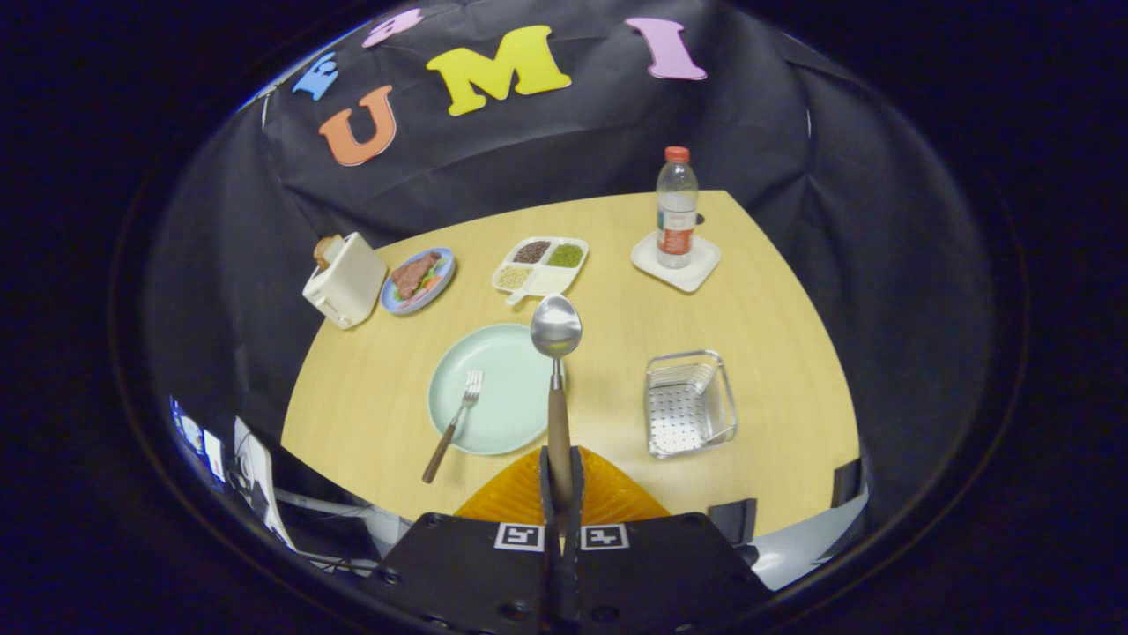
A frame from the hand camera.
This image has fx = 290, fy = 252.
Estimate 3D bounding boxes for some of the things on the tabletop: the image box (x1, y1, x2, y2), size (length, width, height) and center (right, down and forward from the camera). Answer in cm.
- clear rectangular basket: [644, 350, 738, 458]; [14.5, 10.9, 5.4]; [14.5, 10.0, 28.7] cm

